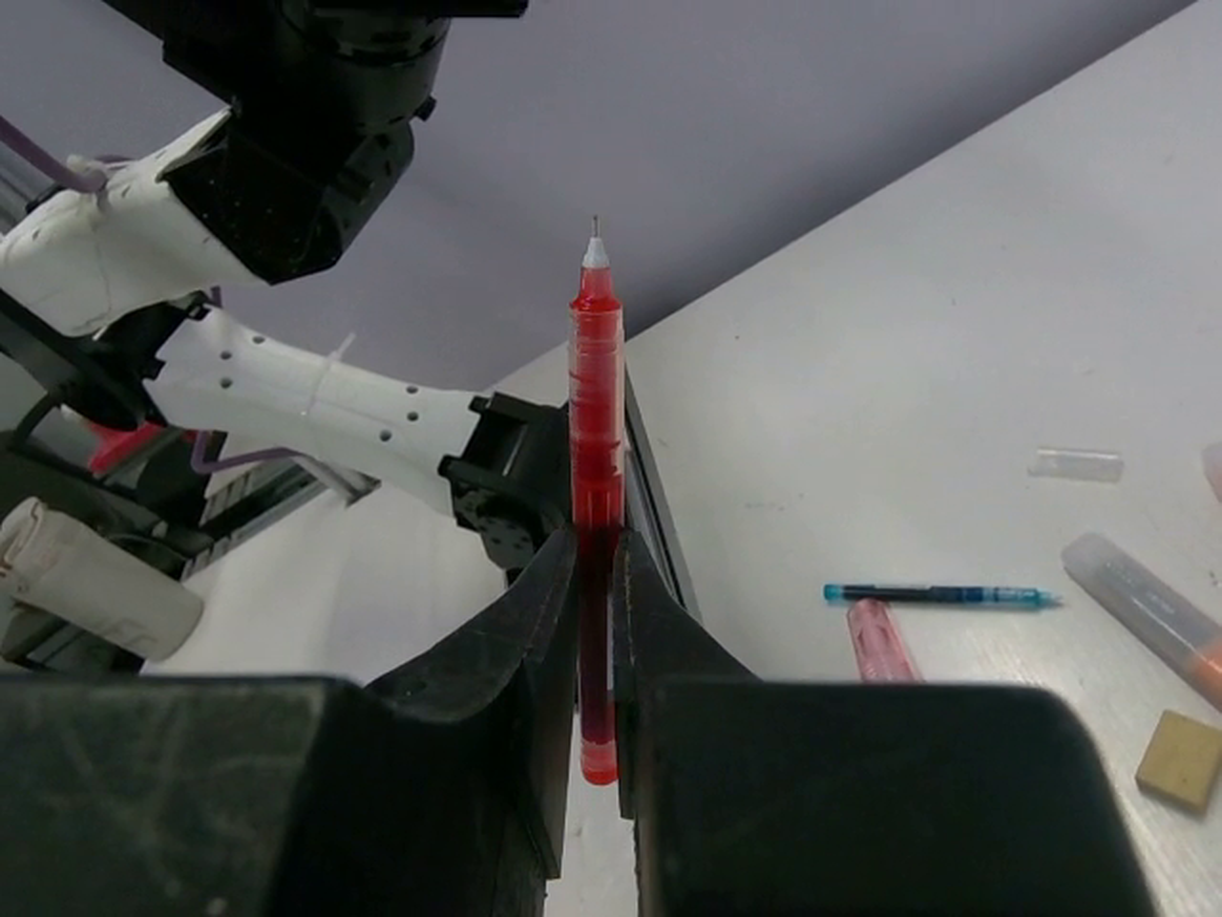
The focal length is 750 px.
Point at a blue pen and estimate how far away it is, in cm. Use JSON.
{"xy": [1007, 597], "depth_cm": 37.4}
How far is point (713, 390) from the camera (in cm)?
60.4
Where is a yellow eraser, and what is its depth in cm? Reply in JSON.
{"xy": [1180, 759], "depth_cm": 29.4}
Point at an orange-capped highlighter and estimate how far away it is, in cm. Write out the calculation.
Location: (1180, 635)
Opposite edges: (1136, 635), (1174, 592)
Span in pixels = sqrt((1174 - 1136)^2 + (635 - 592)^2) = 57 px
Physical span: about 2.5 cm
Distance from the camera = focal length * physical span / span in pixels = 750 * 2.5 / 57 = 32.9 cm
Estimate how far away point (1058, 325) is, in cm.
46.7
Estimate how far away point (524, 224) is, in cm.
66.6
